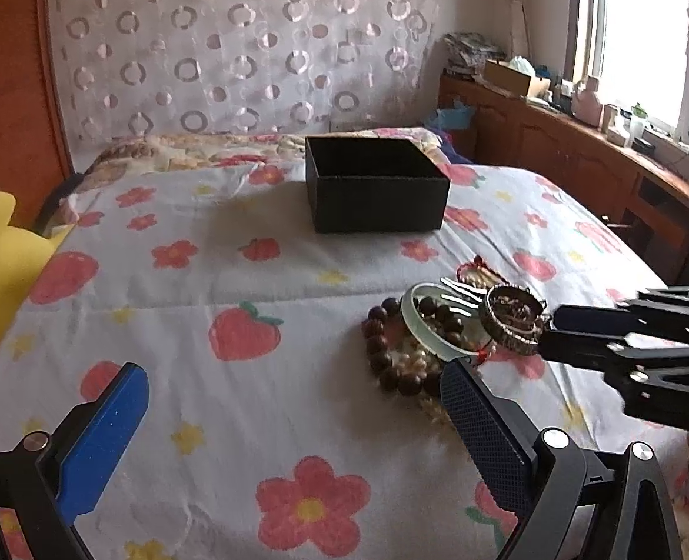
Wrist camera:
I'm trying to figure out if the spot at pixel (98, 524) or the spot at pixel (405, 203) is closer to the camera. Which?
The spot at pixel (98, 524)

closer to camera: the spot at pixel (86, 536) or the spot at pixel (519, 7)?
The spot at pixel (86, 536)

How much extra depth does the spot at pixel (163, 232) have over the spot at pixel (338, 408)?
About 5.0 inches

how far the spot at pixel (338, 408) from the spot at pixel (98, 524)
About 5.8 inches

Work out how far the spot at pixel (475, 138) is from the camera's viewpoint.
About 75.3 inches

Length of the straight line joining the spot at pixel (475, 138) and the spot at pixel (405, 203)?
About 74.5 inches

